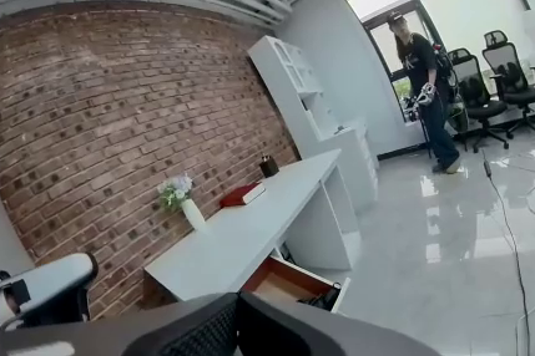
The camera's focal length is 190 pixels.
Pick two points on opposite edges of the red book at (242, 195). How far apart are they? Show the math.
Actual span: about 27.8 cm
Edges: (221, 204), (263, 187)
Apparent span = sqrt((263 - 221)^2 + (204 - 187)^2) = 45 px
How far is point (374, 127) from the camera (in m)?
2.254
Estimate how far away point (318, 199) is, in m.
1.039
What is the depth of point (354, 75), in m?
2.061
